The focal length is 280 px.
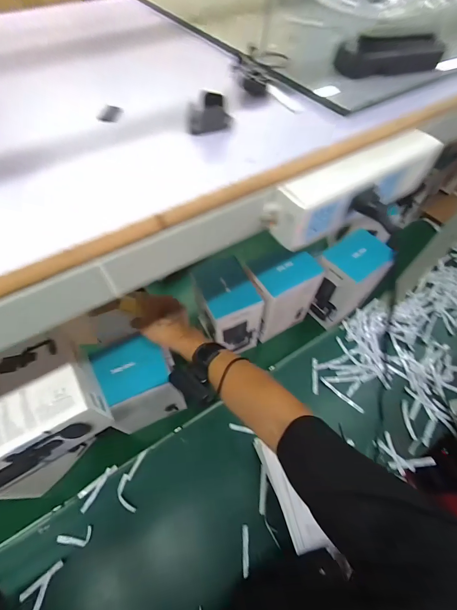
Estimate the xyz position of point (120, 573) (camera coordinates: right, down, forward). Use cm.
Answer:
(-21.6, 53.7, 57.0)

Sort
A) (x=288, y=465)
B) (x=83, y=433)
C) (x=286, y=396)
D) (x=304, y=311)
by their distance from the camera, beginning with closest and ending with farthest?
1. (x=288, y=465)
2. (x=286, y=396)
3. (x=83, y=433)
4. (x=304, y=311)

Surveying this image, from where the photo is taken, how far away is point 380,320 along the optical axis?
82.3cm

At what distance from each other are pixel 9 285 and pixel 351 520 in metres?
0.33

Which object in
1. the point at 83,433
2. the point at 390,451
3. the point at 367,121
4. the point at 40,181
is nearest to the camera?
the point at 40,181

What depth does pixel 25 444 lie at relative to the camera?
357mm

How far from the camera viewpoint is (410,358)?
761 millimetres

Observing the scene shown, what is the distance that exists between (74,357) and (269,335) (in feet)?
1.62

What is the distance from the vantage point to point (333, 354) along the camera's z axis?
78.0 centimetres

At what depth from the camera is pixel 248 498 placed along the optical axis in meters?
0.61

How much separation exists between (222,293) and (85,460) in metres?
0.51

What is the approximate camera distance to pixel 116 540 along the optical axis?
1.933ft

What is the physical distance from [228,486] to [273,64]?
73.7cm

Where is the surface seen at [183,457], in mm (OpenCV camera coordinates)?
(-105, 359, 668)

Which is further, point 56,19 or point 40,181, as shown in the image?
point 56,19

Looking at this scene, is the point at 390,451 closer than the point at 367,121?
No

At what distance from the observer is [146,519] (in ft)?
2.02

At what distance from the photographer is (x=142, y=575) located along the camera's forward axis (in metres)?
0.58

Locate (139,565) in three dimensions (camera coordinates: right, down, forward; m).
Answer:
(-0.181, 0.533, 0.583)

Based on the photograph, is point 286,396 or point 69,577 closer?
point 286,396

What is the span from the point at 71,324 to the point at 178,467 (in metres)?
0.40

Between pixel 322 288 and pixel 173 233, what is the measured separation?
1.978 ft

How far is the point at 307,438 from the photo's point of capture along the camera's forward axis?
1.086ft
